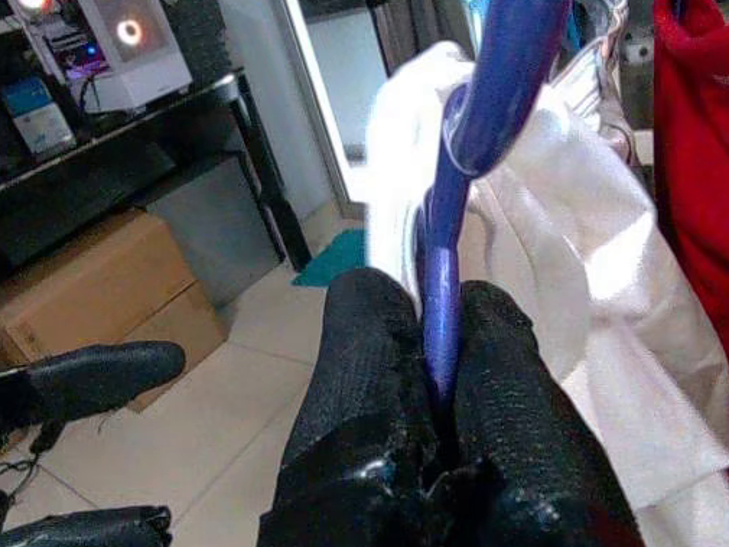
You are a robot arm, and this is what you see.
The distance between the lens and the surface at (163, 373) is 25.1 centimetres.
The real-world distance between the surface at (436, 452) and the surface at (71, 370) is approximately 21.7 centimetres.
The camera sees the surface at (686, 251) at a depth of 49.5 centimetres.
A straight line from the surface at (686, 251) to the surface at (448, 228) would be 50.0 centimetres long.
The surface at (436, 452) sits 6.4 centimetres from the camera.
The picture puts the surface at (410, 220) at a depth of 10.1 centimetres.
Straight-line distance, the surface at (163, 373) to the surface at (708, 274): 44.6 centimetres.
